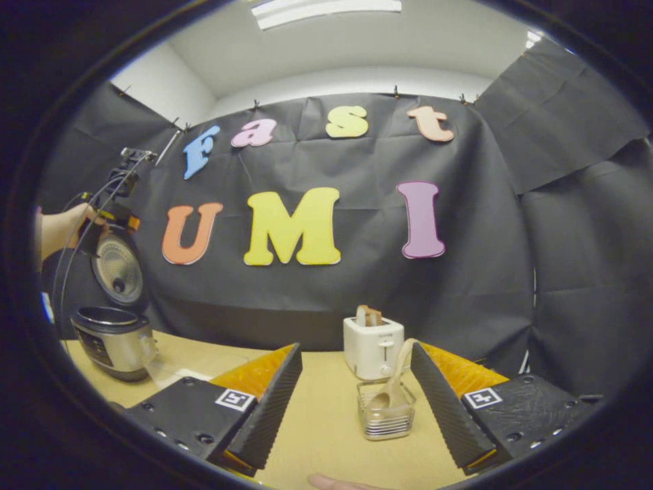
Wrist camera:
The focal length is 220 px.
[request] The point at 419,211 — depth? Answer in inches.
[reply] 28.1 in from the camera.
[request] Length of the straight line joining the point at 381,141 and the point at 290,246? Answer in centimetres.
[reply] It comes to 61.8 cm.
